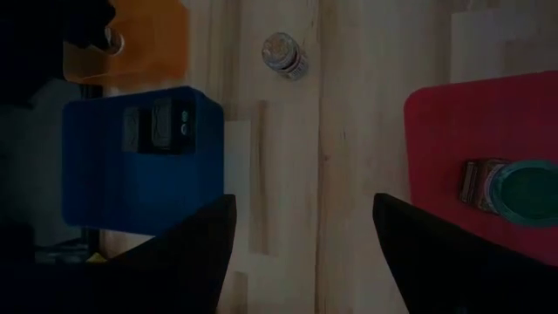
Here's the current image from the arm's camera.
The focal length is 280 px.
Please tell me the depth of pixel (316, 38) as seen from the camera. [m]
Its depth is about 0.349 metres.

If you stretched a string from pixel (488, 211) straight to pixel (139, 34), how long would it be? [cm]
It comes to 50.5 centimetres.

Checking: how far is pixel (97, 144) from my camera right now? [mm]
The camera is 464 millimetres from pixel (97, 144).

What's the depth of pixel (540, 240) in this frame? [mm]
Its depth is about 265 millimetres.

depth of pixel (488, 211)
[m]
Estimated at 0.209 metres.

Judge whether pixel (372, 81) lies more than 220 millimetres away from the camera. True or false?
True

